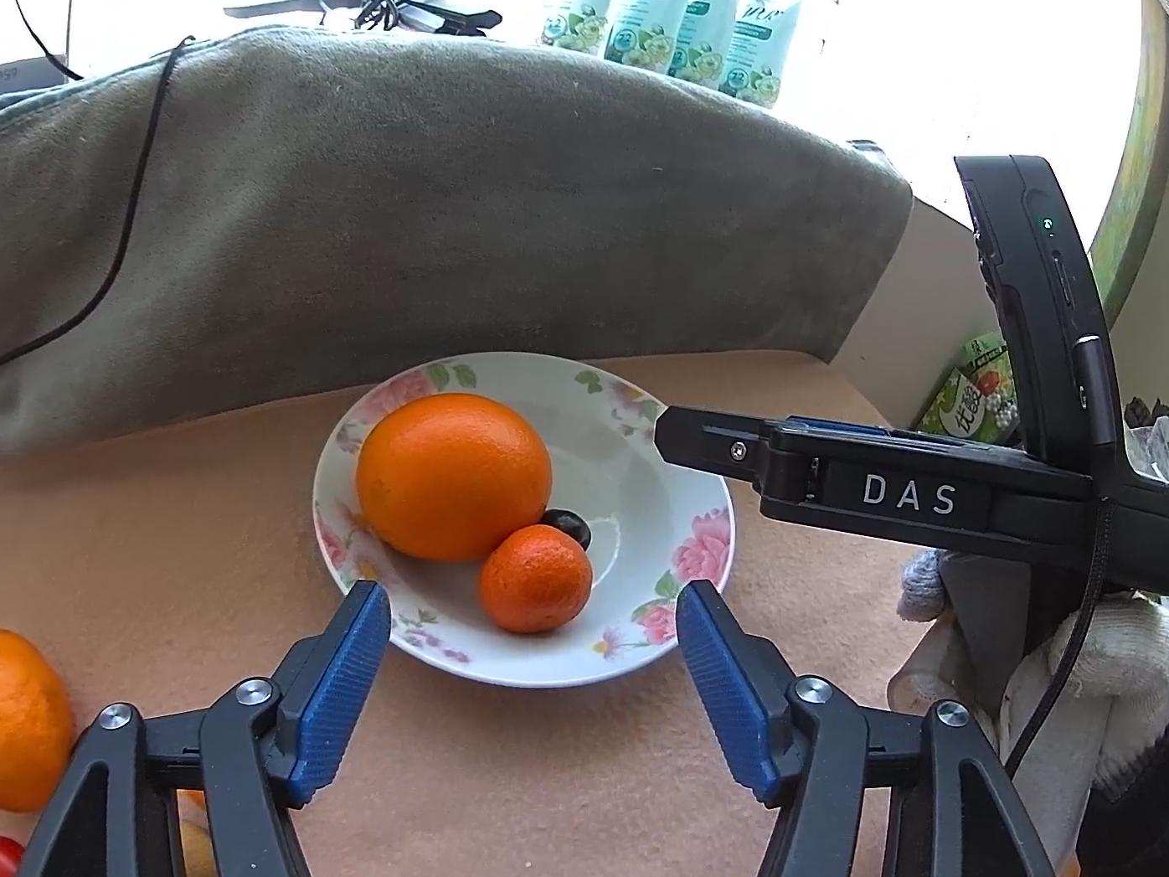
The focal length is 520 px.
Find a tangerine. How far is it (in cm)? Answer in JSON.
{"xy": [536, 579], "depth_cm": 17.2}
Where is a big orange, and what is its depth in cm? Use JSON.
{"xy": [452, 469], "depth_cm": 17.4}
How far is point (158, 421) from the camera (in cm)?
21.0
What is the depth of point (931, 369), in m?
0.540
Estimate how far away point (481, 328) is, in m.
0.263
